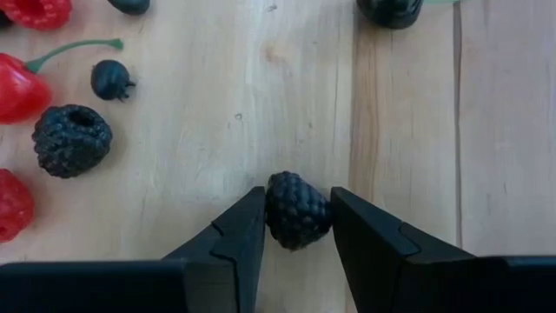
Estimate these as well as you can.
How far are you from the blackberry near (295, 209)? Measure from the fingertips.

About 0.5 in from the blackberry near (295, 209).

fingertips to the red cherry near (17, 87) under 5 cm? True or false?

false

